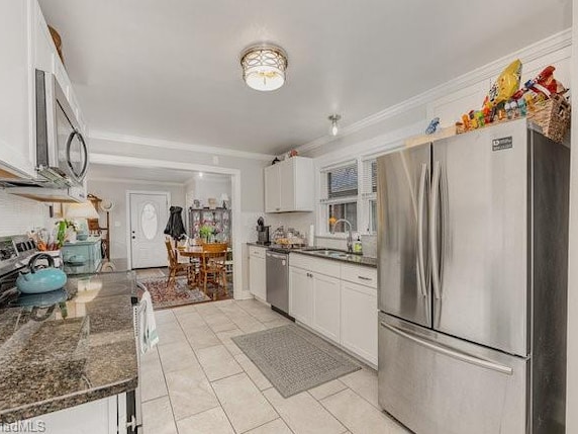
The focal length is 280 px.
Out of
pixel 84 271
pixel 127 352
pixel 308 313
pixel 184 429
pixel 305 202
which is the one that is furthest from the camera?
pixel 305 202

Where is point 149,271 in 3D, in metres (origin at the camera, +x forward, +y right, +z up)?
(7.29, -3.54, -1.38)

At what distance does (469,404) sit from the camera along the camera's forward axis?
1399 millimetres

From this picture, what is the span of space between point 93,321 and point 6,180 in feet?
3.27

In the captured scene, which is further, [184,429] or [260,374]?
[260,374]

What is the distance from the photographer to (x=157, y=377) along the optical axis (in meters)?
2.32

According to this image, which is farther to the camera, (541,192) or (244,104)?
(244,104)

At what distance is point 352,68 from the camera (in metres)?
2.16

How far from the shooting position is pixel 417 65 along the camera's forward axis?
2114mm

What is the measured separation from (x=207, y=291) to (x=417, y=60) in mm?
4676

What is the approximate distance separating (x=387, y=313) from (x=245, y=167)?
3.47 m

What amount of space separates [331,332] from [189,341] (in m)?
1.50

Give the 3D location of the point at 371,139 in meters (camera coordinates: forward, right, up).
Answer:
(3.22, 0.94, 0.89)

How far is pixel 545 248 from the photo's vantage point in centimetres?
133

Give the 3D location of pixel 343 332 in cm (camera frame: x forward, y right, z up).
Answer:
(265, 51, -108)

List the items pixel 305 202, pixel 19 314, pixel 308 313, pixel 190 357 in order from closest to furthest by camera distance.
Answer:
1. pixel 19 314
2. pixel 190 357
3. pixel 308 313
4. pixel 305 202

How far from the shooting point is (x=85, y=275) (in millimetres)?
2002

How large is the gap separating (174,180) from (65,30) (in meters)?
6.26

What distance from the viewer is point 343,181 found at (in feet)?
12.4

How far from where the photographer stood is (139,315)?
58.2 inches

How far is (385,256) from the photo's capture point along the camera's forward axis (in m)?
1.85

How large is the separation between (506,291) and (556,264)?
15.4 inches

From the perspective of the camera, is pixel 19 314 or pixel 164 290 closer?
pixel 19 314
